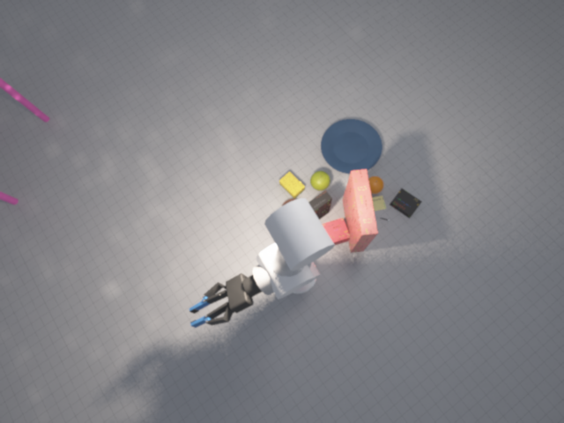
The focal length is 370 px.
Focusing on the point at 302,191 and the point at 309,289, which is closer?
the point at 309,289

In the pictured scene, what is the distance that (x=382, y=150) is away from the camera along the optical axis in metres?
1.45

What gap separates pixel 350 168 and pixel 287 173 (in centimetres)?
24.6

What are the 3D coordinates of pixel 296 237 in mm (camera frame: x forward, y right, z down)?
(723, 29, 51)

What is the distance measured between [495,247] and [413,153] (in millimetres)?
454

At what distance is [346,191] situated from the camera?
1.28m

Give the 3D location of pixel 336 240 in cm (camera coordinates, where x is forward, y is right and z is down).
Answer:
(129.9, 19.1, 10.1)

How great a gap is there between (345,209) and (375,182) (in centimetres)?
14.9

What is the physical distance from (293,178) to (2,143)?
1.26 m

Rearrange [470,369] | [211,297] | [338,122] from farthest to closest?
[338,122], [470,369], [211,297]

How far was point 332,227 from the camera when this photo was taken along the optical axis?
4.309 ft

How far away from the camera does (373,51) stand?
1.60 m

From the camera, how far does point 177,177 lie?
148.1 centimetres

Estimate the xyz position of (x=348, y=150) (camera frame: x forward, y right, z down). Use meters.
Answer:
(1.469, 0.266, -0.244)

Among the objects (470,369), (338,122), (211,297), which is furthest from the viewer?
(338,122)

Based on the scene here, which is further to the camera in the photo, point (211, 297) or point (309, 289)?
point (309, 289)

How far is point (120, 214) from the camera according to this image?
4.750 feet

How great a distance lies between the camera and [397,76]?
1.56m

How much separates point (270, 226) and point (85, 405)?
1.03 m

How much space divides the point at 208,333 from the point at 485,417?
0.94 metres

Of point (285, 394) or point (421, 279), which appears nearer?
point (285, 394)

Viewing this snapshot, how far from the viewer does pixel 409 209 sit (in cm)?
136.0

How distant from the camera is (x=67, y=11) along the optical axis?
1770 millimetres
